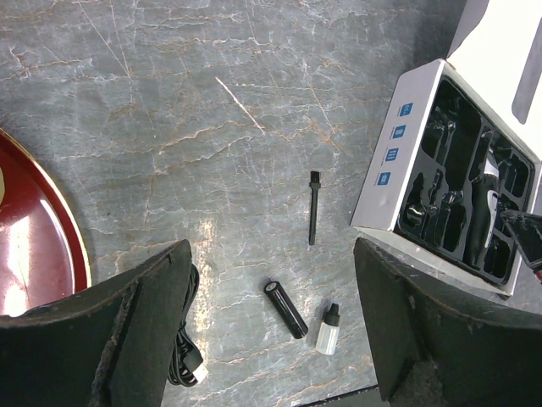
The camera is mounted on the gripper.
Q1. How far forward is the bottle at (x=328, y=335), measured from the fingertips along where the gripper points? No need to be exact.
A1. 0.04 meters.

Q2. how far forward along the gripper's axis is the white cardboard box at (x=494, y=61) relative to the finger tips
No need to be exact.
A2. 0.32 meters.

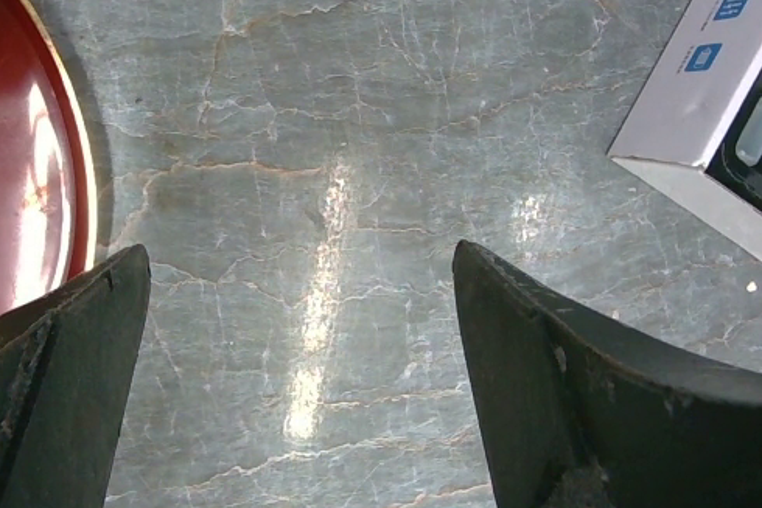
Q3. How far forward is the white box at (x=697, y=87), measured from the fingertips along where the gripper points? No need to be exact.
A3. 0.14 meters.

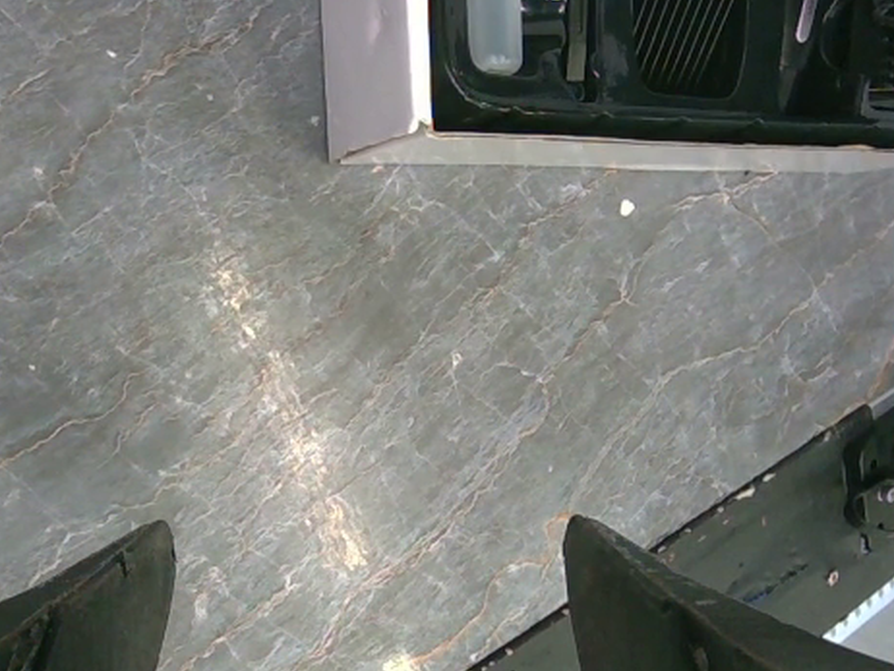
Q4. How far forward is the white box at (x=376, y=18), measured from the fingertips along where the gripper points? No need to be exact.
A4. 0.13 meters.

